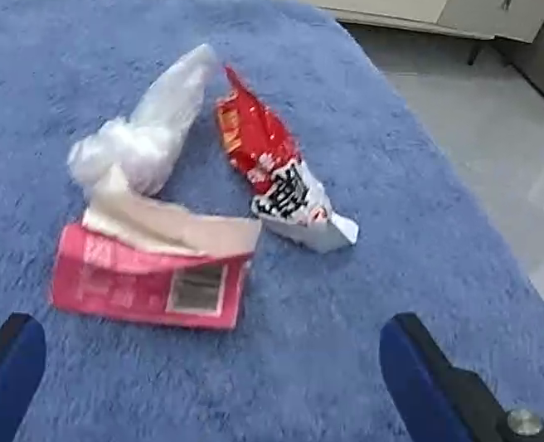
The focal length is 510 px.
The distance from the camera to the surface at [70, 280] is 16.8 centimetres.
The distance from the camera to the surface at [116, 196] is 17.7 centimetres.
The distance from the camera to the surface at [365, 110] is 33.0 centimetres.
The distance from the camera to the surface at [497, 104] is 155.8 centimetres.
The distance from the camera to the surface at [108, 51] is 28.6 centimetres.
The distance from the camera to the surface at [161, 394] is 17.3 centimetres.
